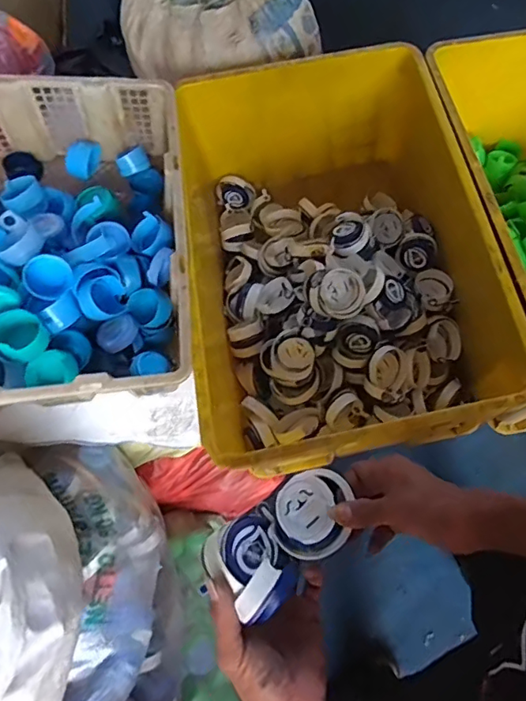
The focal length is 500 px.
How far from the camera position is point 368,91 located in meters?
0.87

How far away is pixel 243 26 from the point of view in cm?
81.9

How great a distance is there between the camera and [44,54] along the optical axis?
100.3 cm

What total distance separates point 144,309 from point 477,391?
549 millimetres

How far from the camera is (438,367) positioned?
32.66 inches

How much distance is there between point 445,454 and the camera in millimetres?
1382

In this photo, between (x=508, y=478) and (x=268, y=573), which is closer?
(x=268, y=573)

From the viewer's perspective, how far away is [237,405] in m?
0.80

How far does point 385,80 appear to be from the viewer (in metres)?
0.83

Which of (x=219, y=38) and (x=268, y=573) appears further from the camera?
(x=219, y=38)

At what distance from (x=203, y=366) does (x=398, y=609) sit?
97.0 centimetres

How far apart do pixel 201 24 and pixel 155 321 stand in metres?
0.53

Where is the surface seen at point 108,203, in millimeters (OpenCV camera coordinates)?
(-241, -237, 805)

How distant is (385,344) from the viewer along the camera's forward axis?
771 mm

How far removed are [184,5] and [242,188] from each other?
0.35m

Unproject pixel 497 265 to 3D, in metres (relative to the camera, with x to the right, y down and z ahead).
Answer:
(0.317, -0.115, 0.642)

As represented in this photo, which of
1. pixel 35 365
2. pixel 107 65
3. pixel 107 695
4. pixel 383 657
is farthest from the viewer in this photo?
pixel 107 65

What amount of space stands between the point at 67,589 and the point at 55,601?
30 mm

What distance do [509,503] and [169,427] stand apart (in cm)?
58.1

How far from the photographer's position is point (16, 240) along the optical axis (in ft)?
2.40

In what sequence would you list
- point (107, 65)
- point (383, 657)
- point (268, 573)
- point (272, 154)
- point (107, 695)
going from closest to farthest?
point (268, 573)
point (107, 695)
point (272, 154)
point (383, 657)
point (107, 65)

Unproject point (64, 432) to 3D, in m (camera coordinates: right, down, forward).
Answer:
(-0.300, 0.118, 0.848)
